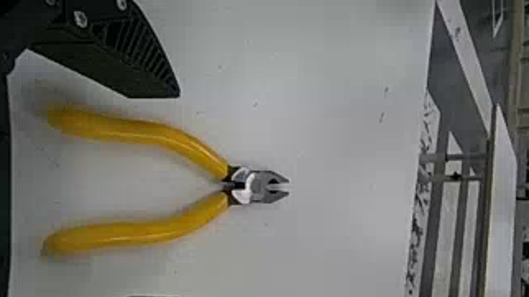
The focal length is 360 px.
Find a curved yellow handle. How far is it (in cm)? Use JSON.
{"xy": [79, 123], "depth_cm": 15.9}
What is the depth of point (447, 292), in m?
3.397
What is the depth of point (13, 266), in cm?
14.8
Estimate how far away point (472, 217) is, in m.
4.165
